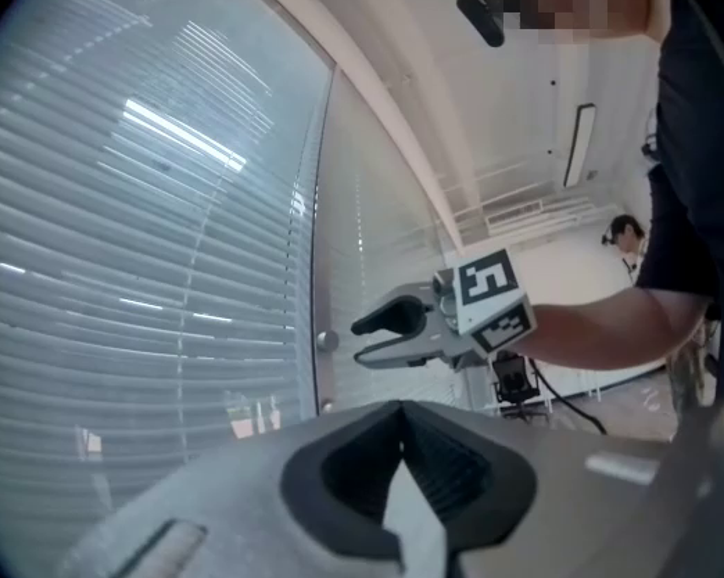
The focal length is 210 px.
less depth (the surface at (x=383, y=244) vs the surface at (x=287, y=329))	the surface at (x=287, y=329)
farthest of the surface at (x=242, y=305) and the knob at (x=329, y=341)	the knob at (x=329, y=341)
the surface at (x=296, y=136) / the knob at (x=329, y=341) distance	45.2 cm
depth of the surface at (x=296, y=136)	41.9 cm
the surface at (x=447, y=297) distance to camera	20.7 cm
3D distance between the surface at (x=383, y=244) and the surface at (x=576, y=251)	345.9 cm
the surface at (x=576, y=251) distance to camera	216.7 cm
